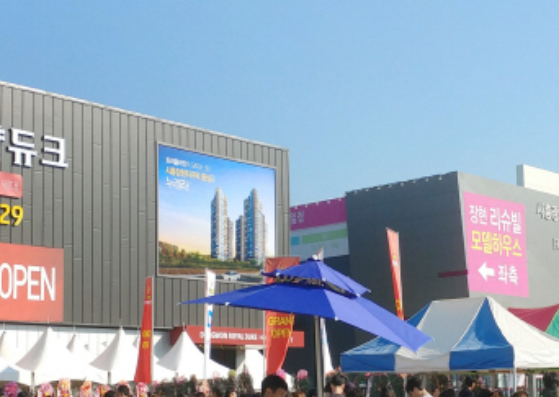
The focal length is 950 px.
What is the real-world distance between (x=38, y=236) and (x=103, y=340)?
15.9 feet

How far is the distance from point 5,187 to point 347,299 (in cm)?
2899

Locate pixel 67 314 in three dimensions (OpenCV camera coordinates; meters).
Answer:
(-8.03, 4.42, 36.08)

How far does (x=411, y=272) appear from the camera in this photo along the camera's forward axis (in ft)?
186

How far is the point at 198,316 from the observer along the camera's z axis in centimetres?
4065

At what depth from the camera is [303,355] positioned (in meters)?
53.2

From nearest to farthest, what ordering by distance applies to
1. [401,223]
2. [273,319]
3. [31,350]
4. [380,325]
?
[380,325] → [273,319] → [31,350] → [401,223]

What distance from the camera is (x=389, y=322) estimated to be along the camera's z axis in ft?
25.9

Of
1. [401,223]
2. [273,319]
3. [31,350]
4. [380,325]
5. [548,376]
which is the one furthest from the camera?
[401,223]

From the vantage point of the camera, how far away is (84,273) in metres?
36.9

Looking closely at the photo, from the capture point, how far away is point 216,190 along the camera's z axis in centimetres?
4143

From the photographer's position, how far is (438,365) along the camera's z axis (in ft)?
44.2

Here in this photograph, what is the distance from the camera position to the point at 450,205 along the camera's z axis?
54.8 m

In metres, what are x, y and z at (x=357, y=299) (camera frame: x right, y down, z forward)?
(0.66, 0.87, 8.02)

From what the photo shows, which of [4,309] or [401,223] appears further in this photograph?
[401,223]

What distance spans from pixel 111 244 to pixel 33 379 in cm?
1232

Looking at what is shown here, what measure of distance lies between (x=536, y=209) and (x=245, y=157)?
26267 millimetres

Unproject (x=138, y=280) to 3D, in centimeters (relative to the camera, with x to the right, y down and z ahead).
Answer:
(-572, 333, 3848)

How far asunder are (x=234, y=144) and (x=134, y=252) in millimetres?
7210

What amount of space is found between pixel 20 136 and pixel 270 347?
16634 mm

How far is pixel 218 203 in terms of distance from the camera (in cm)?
4137

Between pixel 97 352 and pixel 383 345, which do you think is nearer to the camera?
pixel 383 345

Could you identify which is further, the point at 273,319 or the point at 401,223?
the point at 401,223
